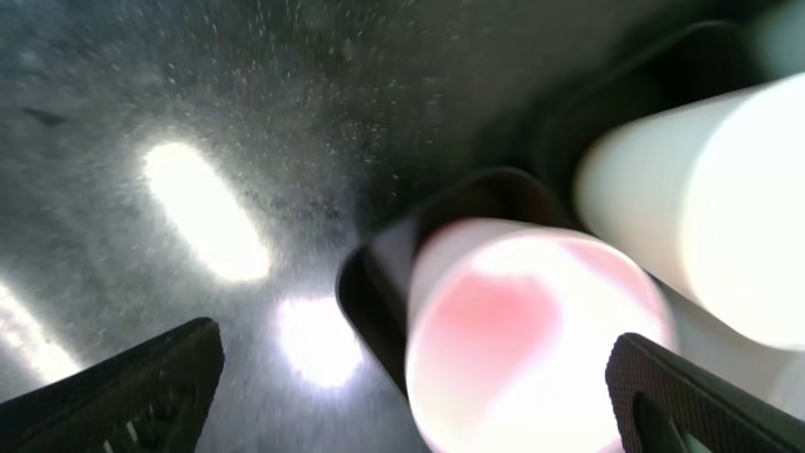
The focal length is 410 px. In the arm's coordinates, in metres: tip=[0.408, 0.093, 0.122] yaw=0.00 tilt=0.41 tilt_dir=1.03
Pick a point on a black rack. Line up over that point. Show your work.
Black rack: at (371, 283)
Where the gripper would land: (363, 281)
Error right in the picture ≈ 0.004 m
Error up in the picture ≈ -0.002 m
Picture right, in the arm's axes = (cos(yaw), sin(yaw)) = (cos(0.00), sin(0.00)) = (1.000, 0.000)
Picture up, in the arm's axes = (-sin(yaw), cos(yaw)) = (0.000, 1.000)
Move = error right * picture right + error up * picture up = 0.004 * (1.000, 0.000) + (-0.002) * (0.000, 1.000) = (0.004, -0.002) m
Target = tip + move = (0.408, 0.093) + (0.004, -0.002) = (0.412, 0.091) m
Length of the move = sqrt(0.004^2 + (-0.002)^2) = 0.004 m
Already lined up (within 0.02 m)? 0.004 < 0.02, so yes
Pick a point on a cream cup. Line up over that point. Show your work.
Cream cup: at (705, 189)
Where the gripper would land: (363, 281)
Error right in the picture ≈ 0.091 m
Error up in the picture ≈ 0.044 m
Picture right, in the arm's axes = (cos(yaw), sin(yaw)) = (cos(0.00), sin(0.00)) = (1.000, 0.000)
Picture up, in the arm's axes = (-sin(yaw), cos(yaw)) = (0.000, 1.000)
Move = error right * picture right + error up * picture up = 0.091 * (1.000, 0.000) + 0.044 * (0.000, 1.000) = (0.091, 0.044) m
Target = tip + move = (0.408, 0.093) + (0.091, 0.044) = (0.499, 0.137) m
Length of the move = sqrt(0.091^2 + 0.044^2) = 0.101 m
Already lined up (within 0.02 m)? 0.101 >= 0.02, so no
